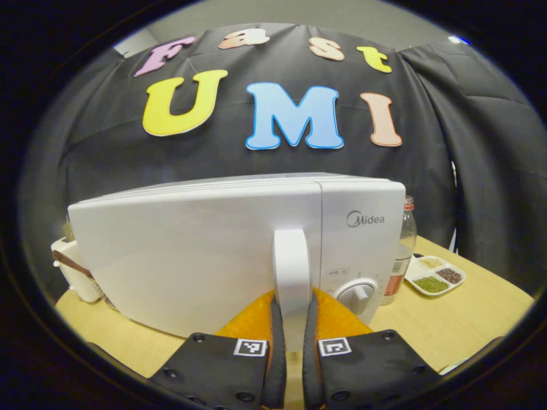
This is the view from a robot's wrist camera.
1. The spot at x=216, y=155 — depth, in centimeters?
53.1
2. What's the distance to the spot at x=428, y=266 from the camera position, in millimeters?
312
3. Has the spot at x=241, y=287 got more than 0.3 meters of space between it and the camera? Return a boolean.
false
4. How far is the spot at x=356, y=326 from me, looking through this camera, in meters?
0.075
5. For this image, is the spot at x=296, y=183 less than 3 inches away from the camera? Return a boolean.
false
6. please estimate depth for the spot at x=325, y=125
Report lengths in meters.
0.554
